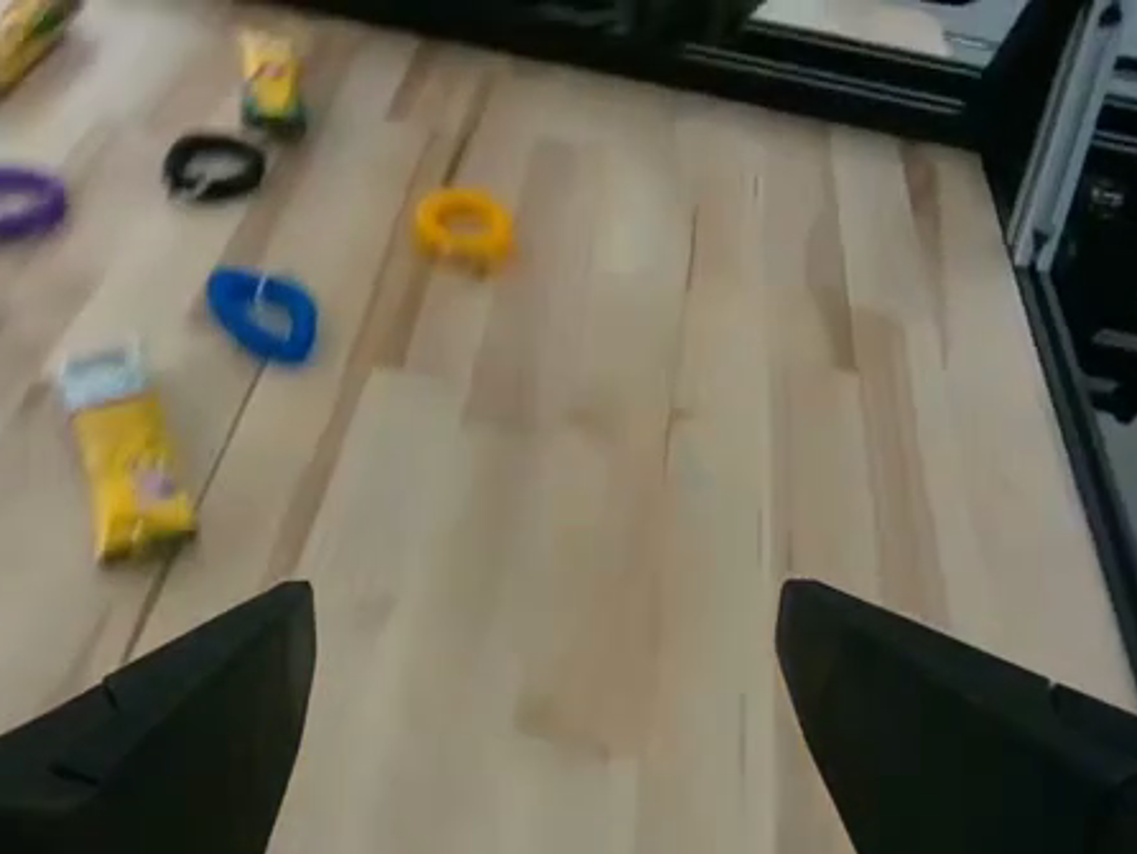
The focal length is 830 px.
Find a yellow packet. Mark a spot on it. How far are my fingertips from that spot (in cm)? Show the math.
Where the fingertips would meet: pixel (555, 611), depth ≈ 11.0 cm
Yellow packet: pixel (123, 442), depth ≈ 30.0 cm
Ahead = object depth - fingertip depth = 30.0 - 11.0 = 19.0 cm
Right of the fingertips ≈ -13.9 cm
Down from the fingertips ≈ -2.8 cm
Straight-line distance = sqrt(ahead^2 + right^2 + down^2) = sqrt(19.0^2 + (-13.9)^2 + (-2.8)^2) = 23.7 cm
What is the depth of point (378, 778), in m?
0.26
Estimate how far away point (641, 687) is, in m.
0.29
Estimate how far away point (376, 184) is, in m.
0.43
